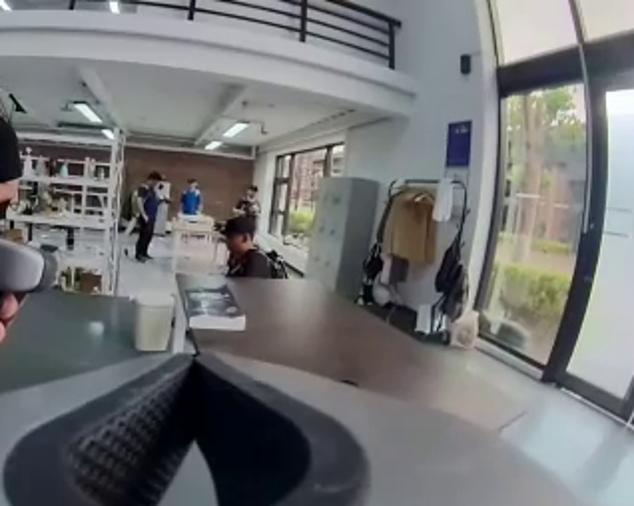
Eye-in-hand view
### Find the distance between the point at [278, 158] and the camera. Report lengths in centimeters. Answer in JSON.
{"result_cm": 597.1}

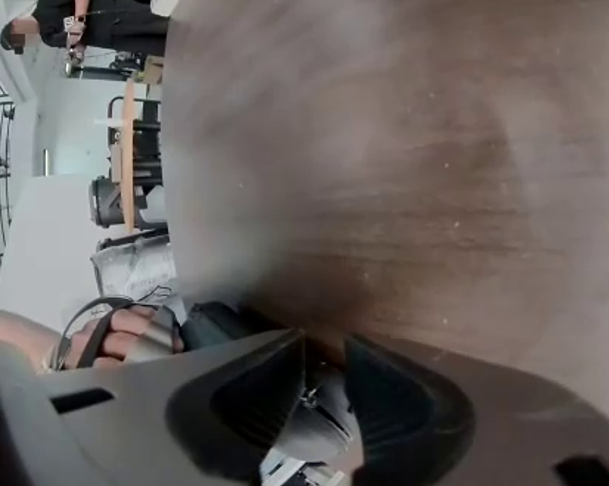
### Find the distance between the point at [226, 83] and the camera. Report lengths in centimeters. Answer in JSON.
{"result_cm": 16.3}

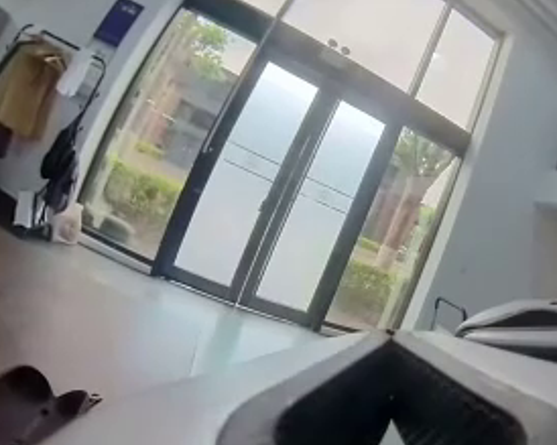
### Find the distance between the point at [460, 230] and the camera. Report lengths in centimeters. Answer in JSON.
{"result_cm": 283.6}

